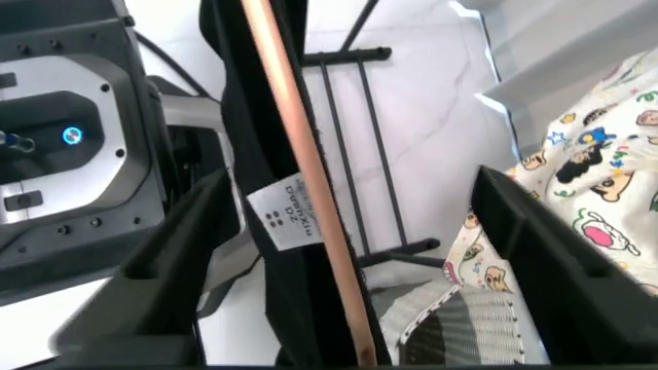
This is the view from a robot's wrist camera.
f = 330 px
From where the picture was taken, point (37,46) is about 310 millimeters away.
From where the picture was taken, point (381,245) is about 1178 millimeters away.
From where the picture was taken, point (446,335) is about 970 millimeters away.
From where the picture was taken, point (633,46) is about 917 millimeters away.
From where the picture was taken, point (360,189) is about 1187 millimeters away.
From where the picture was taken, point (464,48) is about 1360 millimeters away.
